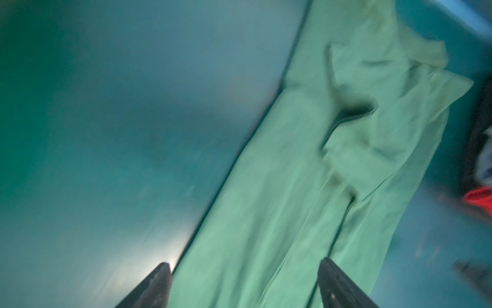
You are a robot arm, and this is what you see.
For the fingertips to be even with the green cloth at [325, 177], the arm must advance 0.135 m.
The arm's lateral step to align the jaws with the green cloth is 0.115 m to the right.
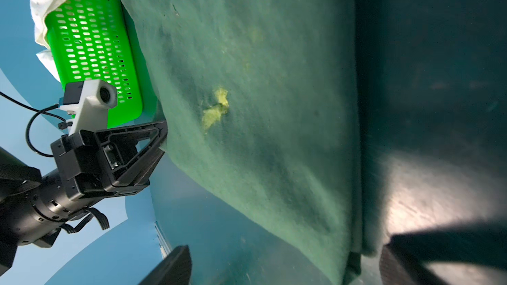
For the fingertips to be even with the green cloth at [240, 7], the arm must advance 0.056 m.
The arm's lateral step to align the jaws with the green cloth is 0.017 m to the left.
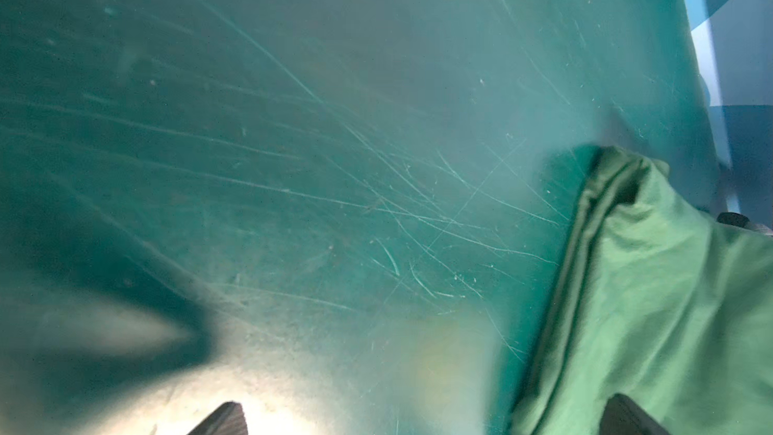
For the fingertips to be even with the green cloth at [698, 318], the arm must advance 0.133 m.
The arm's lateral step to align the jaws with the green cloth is 0.214 m to the right.
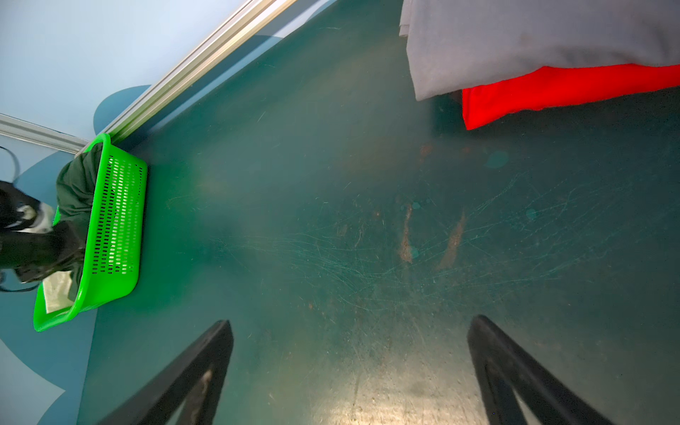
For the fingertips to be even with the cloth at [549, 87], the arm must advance 0.138 m.
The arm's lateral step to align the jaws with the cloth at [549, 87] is 0.164 m to the right.
